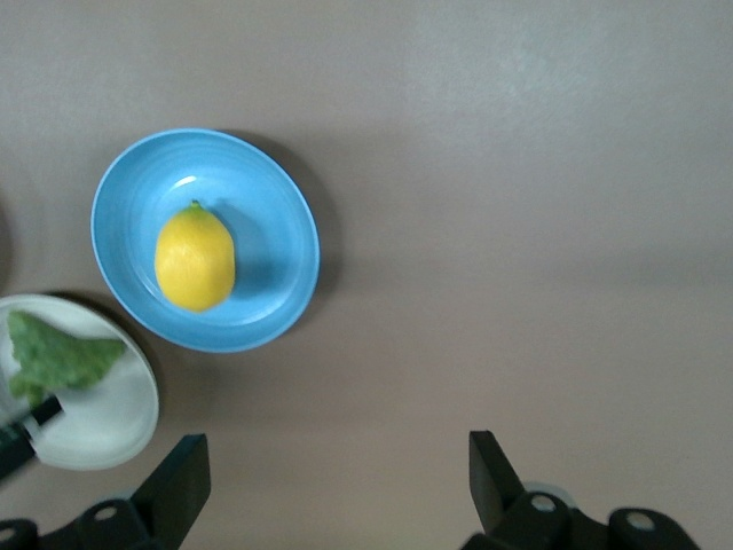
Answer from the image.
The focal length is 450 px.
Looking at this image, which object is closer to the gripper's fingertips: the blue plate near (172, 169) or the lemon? The lemon.
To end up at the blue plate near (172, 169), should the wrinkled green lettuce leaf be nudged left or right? Right.
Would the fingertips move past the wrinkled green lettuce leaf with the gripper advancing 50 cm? Yep.
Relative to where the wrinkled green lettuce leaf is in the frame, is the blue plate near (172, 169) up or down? Up.
